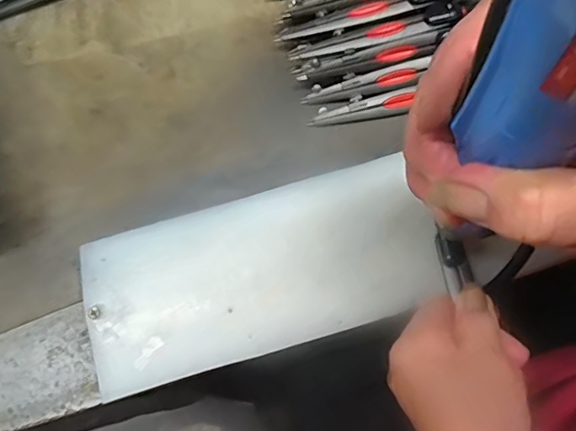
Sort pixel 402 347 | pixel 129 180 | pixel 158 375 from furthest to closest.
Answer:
1. pixel 129 180
2. pixel 158 375
3. pixel 402 347

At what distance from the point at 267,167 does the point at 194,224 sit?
0.059 m

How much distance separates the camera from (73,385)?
0.946 feet

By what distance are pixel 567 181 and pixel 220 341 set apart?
0.207m

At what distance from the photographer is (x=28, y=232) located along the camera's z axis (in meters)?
0.311

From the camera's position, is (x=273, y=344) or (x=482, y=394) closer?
(x=482, y=394)

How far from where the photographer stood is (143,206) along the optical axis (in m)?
0.310

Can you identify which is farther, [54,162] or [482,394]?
[54,162]

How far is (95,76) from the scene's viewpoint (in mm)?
343

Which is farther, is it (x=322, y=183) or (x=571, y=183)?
(x=322, y=183)

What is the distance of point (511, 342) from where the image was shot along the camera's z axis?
0.262 meters

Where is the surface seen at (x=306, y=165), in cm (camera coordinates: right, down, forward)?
(1.2, -3.2, 31.4)

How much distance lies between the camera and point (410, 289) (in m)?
0.289

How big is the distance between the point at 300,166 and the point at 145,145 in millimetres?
103

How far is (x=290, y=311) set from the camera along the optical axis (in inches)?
11.37

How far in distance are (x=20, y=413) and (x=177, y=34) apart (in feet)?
0.858

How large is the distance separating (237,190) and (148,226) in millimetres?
59

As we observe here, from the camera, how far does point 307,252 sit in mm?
298

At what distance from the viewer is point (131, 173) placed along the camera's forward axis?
31.9 cm

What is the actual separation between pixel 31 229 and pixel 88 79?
10.9 cm

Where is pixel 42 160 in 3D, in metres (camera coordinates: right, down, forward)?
(-0.158, -0.035, 0.320)

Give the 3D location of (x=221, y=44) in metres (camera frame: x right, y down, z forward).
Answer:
(-0.047, -0.119, 0.346)

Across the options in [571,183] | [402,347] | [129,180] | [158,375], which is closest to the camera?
[571,183]
